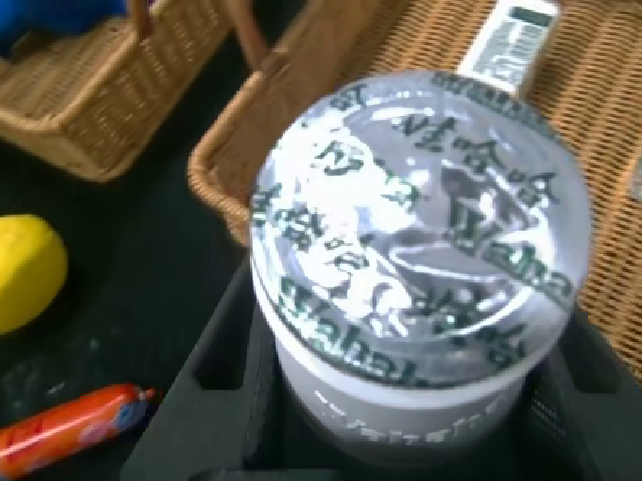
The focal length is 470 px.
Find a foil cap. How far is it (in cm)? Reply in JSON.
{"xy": [422, 211], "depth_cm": 7.6}
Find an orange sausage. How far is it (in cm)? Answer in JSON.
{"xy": [25, 447], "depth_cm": 26.3}
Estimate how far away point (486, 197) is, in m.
0.077
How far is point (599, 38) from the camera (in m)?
0.343
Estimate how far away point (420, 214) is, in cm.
7.5
